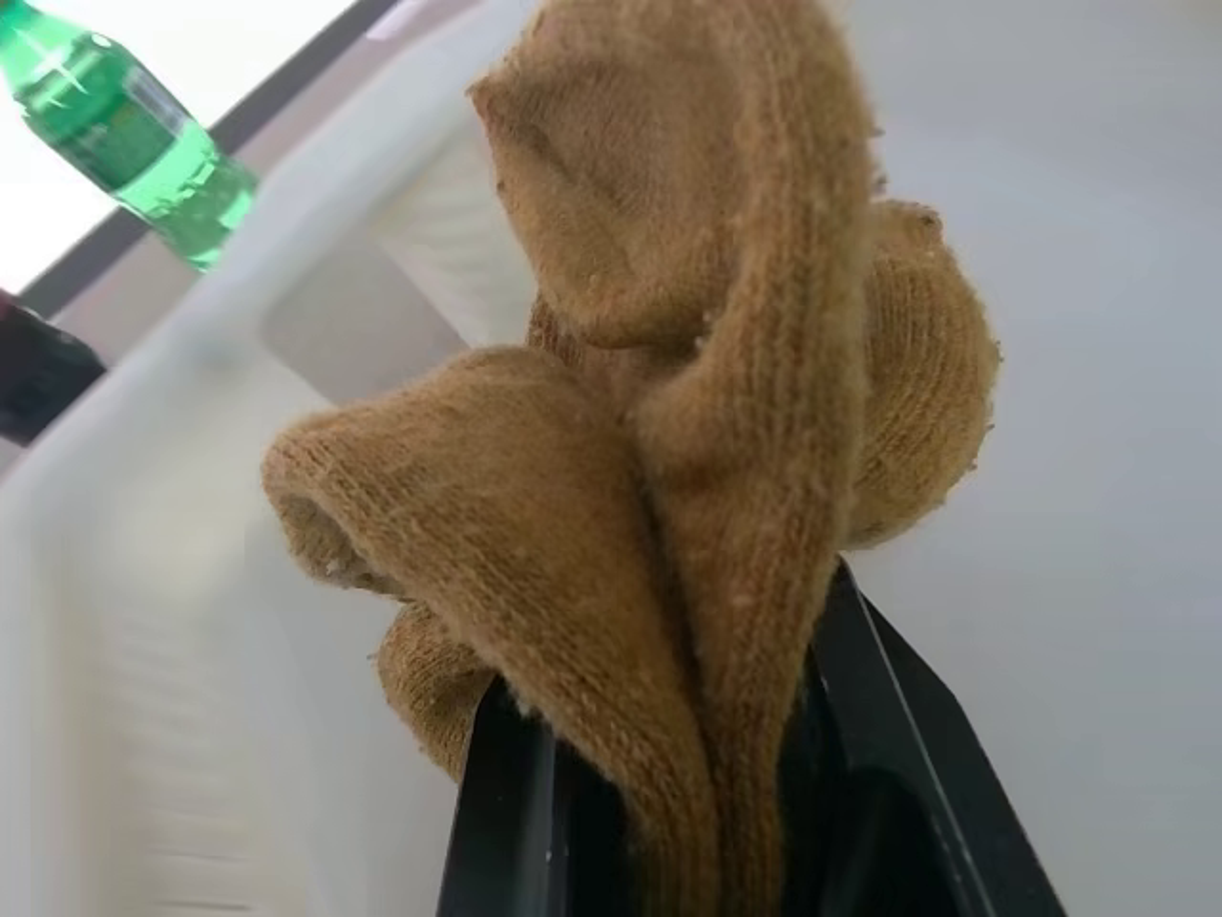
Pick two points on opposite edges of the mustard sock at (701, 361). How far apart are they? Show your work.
True size ≈ 5.1 cm
Opposite edges: (516, 694), (858, 80)
Apparent size = √((858 − 516)² + (694 − 80)²) = 703 px
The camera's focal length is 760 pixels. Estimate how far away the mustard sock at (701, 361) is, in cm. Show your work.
Depth = focal length × true size / apparent size = 760 × 5.1 / 703 = 5.5 cm
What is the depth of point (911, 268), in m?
0.070
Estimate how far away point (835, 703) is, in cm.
5.9
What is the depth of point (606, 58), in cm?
6.7
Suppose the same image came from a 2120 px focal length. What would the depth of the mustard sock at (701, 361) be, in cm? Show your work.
Depth = focal length × true size / apparent size = 2120 × 5.1 / 703 = 15.4 cm
